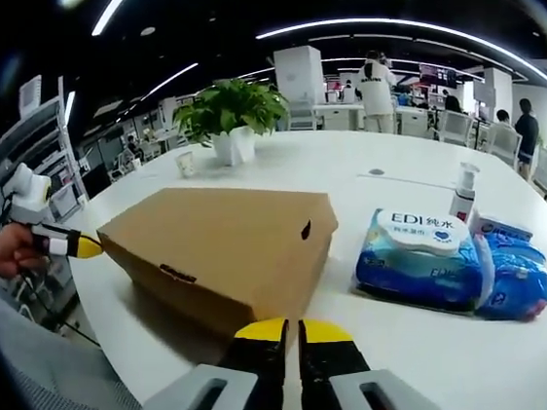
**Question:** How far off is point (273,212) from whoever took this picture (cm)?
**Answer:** 18.2cm

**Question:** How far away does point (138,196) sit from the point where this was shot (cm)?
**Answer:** 66.9cm

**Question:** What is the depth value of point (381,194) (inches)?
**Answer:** 14.6in

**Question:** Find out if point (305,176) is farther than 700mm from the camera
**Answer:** no

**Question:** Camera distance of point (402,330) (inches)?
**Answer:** 5.6in

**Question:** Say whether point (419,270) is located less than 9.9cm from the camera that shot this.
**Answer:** no

